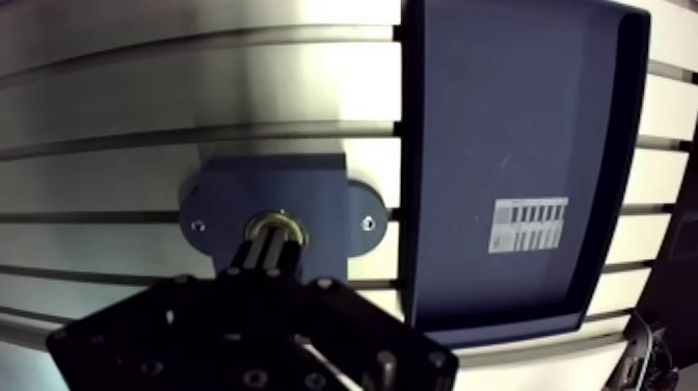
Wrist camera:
<question>Can you tell if the surface at 606,313 is closer to the camera than the surface at 162,365?</question>
<answer>Nope</answer>
<question>how much farther is the surface at 369,287 compared to the surface at 421,155
A rough figure will do. Answer in a sentence.</question>
<answer>Along the depth axis, the surface at 369,287 lies beyond the surface at 421,155 by 71 mm.</answer>
<question>Calculate the distance from the surface at 421,155 to the surface at 606,313. A rough figure will do. Answer in a sentence.</question>
<answer>In the real scene, the surface at 421,155 and the surface at 606,313 are separated by 240 mm, point to point.</answer>
<question>camera to the surface at 30,278 distance pls
A rough figure will do. Answer in a sentence.</question>
<answer>The distance between the lens and the surface at 30,278 is 248 mm.</answer>
<question>how far away is the surface at 301,166 from the surface at 162,365
A rough figure will do. Answer in a sentence.</question>
<answer>distance from the surface at 162,365 to the surface at 301,166 is roughly 125 mm</answer>
<question>Which one's further back, the surface at 628,365 or the surface at 301,166? Answer in a sentence.</question>
<answer>In terms of distance to the camera, between the surface at 628,365 and the surface at 301,166 the larger belongs to the surface at 628,365.</answer>
<question>How far is the surface at 628,365 located from the surface at 369,287? A rough figure will do. Answer in a sentence.</question>
<answer>distance from the surface at 628,365 to the surface at 369,287 is roughly 277 mm</answer>
